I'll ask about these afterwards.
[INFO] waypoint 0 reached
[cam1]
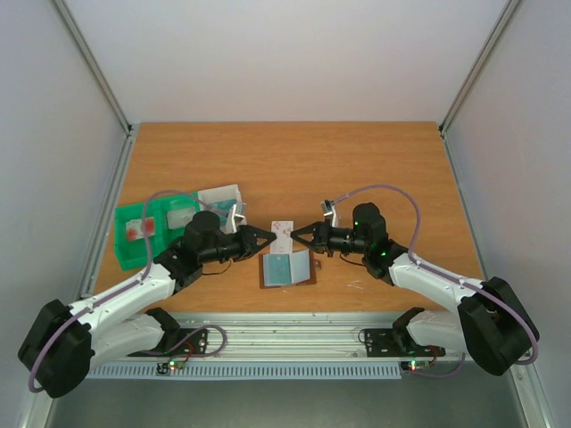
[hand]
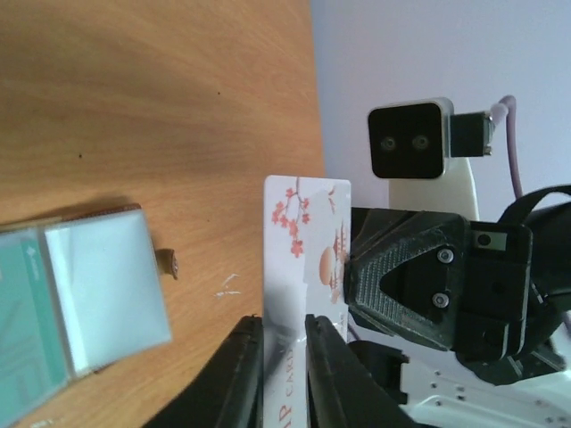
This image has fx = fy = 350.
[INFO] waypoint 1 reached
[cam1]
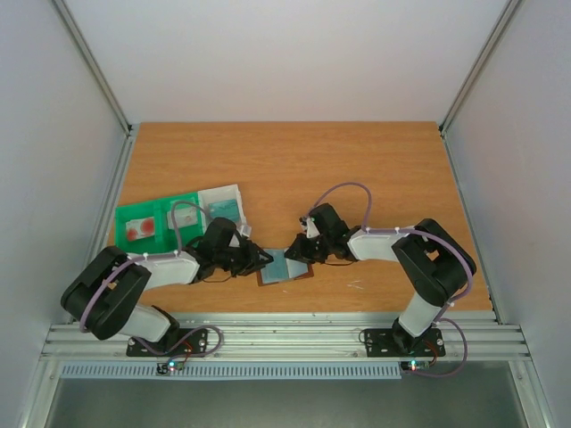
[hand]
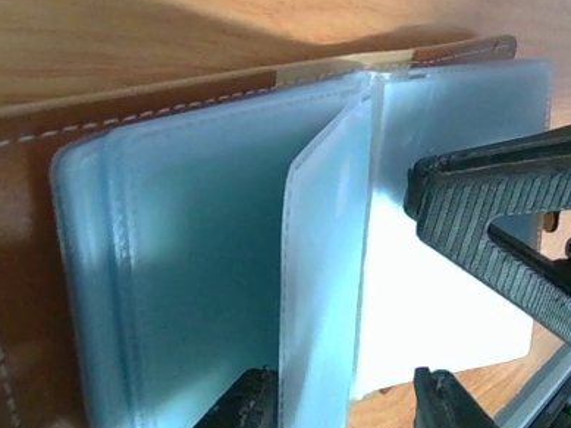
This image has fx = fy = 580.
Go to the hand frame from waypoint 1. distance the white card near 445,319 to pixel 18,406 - 11.1 cm
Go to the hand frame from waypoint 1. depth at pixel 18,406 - 9.2 cm
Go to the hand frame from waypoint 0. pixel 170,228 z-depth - 30.0 cm
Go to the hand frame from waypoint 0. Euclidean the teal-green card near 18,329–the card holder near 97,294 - 4.4 cm
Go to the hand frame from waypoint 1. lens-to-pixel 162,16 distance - 9.0 cm
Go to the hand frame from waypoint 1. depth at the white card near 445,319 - 16.2 cm
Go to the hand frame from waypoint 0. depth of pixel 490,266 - 17.0 cm
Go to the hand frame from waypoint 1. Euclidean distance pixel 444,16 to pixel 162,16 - 8.9 cm
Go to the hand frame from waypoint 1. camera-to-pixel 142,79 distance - 9.1 cm
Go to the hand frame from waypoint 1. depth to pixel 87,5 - 8.1 cm
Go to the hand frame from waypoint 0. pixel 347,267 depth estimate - 12.8 cm
